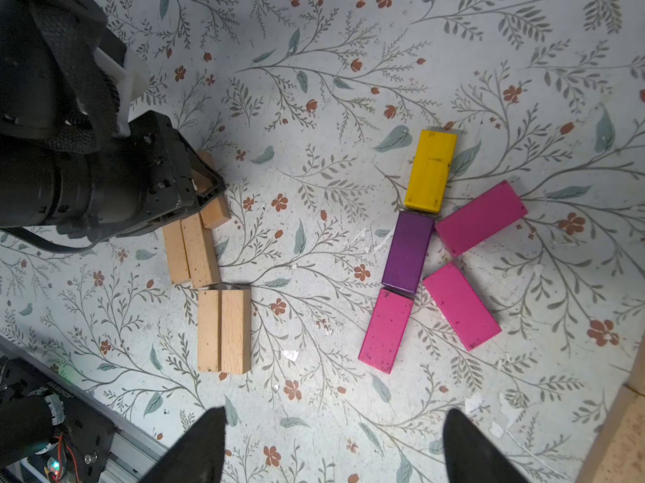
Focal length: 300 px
Q1. Relative to the yellow block at (431, 172), how far left/right, up/down and forward/back is the magenta block at (385, 332), using the camera's directions? A rough figure will do.
A1. 1 inch left, 5 inches down, 0 inches forward.

Q2. In the displayed image, does the purple block at (407, 253) lie down or up relative to the magenta block at (385, 332)?
A2. Up.

Q3. Is the magenta block at (385, 332) under 1.7 inches across?
A3. Yes.

Q4. Would a finger opening of 3 inches be wide enough for the yellow block at (431, 172)?
A4. Yes.

